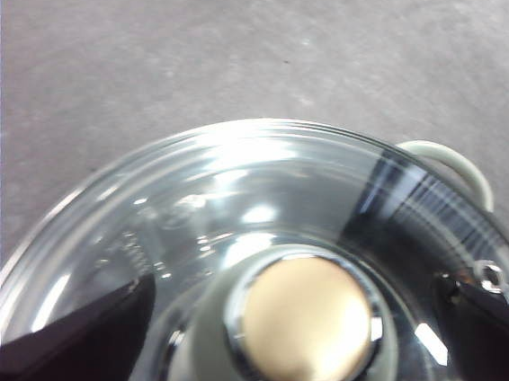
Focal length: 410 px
fingertips → the lid @ (226, 185)	10.4 centimetres
jaw alignment to the knob @ (306, 323)	right 0.4 centimetres, down 0.6 centimetres
camera depth of the knob @ (306, 323)	12.3 centimetres
